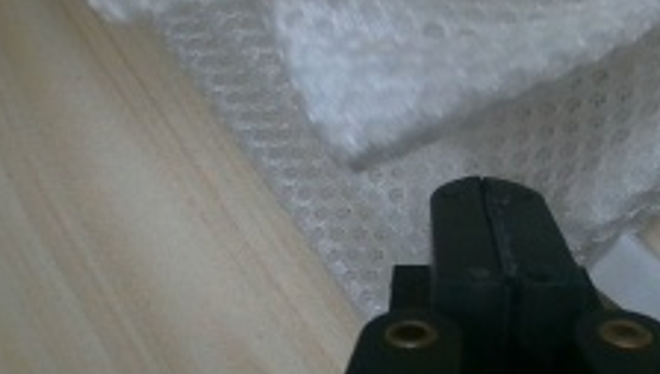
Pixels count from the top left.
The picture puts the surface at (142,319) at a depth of 5.3 inches.
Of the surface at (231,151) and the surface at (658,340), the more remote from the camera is the surface at (231,151).
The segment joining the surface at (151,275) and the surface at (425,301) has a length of 3.0 inches.
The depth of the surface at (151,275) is 5.3 inches.
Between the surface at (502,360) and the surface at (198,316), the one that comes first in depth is the surface at (502,360).
